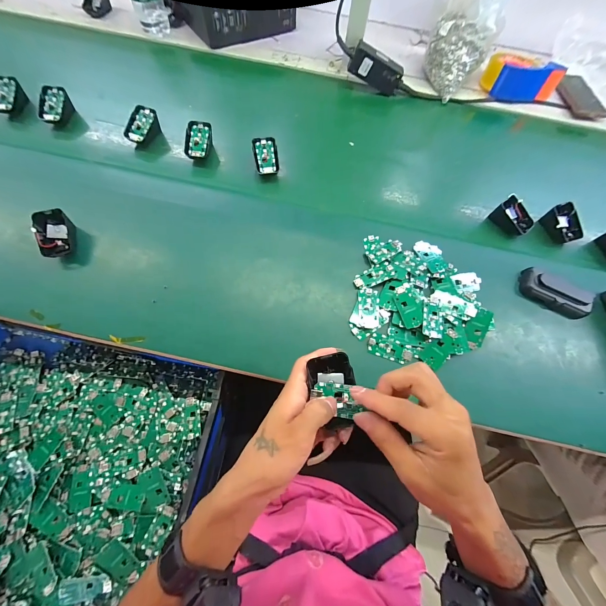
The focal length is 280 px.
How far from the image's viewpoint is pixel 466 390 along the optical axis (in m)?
0.454

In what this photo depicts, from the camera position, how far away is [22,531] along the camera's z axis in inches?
15.82

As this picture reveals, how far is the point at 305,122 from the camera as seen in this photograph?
83.8 cm

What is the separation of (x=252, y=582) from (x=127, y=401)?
1.030 ft

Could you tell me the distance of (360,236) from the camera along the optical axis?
1.567 ft

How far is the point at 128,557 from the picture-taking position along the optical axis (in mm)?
396

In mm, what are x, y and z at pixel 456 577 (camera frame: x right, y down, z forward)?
(139, 249, 252)

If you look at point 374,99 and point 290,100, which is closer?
point 374,99

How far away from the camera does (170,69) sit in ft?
2.443

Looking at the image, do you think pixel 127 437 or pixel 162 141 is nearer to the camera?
pixel 127 437

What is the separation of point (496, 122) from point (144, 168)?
83.8 cm

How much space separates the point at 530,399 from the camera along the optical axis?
419 mm

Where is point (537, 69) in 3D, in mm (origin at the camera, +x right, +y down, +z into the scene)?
(519, -518, 617)

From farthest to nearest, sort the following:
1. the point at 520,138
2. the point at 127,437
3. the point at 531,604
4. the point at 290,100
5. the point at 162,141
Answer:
the point at 290,100 > the point at 520,138 > the point at 162,141 > the point at 127,437 > the point at 531,604

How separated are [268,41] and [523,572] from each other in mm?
1045

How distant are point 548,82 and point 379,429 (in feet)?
2.843

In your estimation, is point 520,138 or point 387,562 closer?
point 387,562

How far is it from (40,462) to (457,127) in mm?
1125

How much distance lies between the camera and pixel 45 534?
0.404m

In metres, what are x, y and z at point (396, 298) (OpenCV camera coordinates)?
(0.142, -0.007, 0.423)

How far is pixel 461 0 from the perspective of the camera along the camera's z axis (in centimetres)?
62.9

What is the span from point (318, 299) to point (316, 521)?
12.67 inches

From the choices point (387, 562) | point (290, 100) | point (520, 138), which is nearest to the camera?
point (387, 562)
